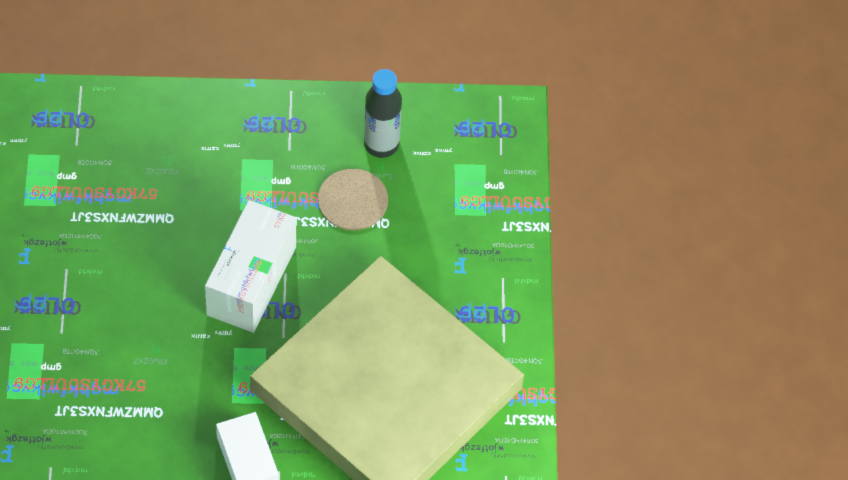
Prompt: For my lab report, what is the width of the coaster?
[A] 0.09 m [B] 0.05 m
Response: A

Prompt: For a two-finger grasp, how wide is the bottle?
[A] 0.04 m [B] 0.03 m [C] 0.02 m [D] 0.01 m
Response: A

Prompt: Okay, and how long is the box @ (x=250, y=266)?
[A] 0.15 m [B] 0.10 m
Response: A

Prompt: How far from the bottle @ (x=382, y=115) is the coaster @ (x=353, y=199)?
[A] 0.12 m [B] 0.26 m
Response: A

